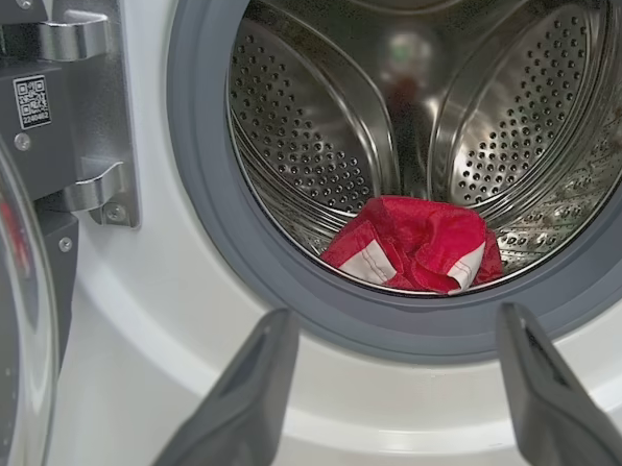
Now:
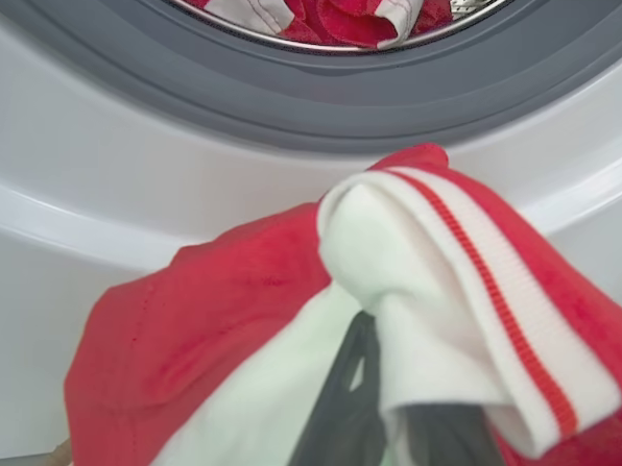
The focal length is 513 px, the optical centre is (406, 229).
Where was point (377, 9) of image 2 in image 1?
[448, 272]
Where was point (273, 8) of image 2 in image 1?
[384, 268]
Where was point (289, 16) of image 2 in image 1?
[393, 272]
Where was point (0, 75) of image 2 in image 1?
[242, 314]
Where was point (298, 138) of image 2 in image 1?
[395, 355]
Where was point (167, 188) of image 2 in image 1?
[311, 381]
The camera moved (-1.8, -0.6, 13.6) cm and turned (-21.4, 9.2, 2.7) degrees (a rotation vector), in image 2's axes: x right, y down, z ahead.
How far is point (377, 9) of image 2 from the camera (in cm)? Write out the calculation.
Same point in image 1: (448, 272)
Lens distortion: small
Without the rotation = (448, 272) rotated by (21.4, -9.2, -2.7) degrees = (362, 76)
Parallax in y = 76 - 9 = 67 px
Pixels from centre = 76 - 229 = -153 px
Depth = (focal length * move down - pixels from centre * move ahead) / parallax = (513 * (-0.6) - (-153) * 13.6) / 67 = (-307.8 - (-2080.8)) / 67 = 1773 / 67 = 26.5 cm
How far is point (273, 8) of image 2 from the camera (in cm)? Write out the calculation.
Same point in image 1: (384, 268)
Lens distortion: small
Without the rotation = (384, 268) rotated by (21.4, -9.2, -2.7) degrees = (294, 73)
Parallax in y = 73 - 8 = 65 px
Pixels from centre = 73 - 229 = -156 px
Depth = (focal length * move down - pixels from centre * move ahead) / parallax = (513 * (-0.6) - (-156) * 13.6) / 65 = (-307.8 - (-2121.6)) / 65 = 1813.8 / 65 = 27.9 cm
